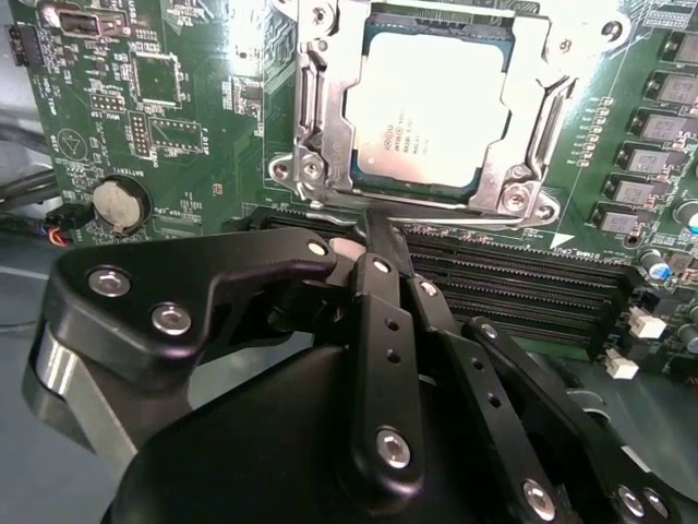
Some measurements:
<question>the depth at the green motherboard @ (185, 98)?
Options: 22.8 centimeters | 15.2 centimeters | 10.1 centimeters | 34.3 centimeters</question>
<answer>15.2 centimeters</answer>
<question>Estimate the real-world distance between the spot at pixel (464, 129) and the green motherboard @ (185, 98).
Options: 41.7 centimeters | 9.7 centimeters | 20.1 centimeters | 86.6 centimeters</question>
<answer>9.7 centimeters</answer>
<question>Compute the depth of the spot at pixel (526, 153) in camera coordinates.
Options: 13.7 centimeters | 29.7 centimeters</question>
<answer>13.7 centimeters</answer>
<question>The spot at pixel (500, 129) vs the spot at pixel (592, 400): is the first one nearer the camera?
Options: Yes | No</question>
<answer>Yes</answer>
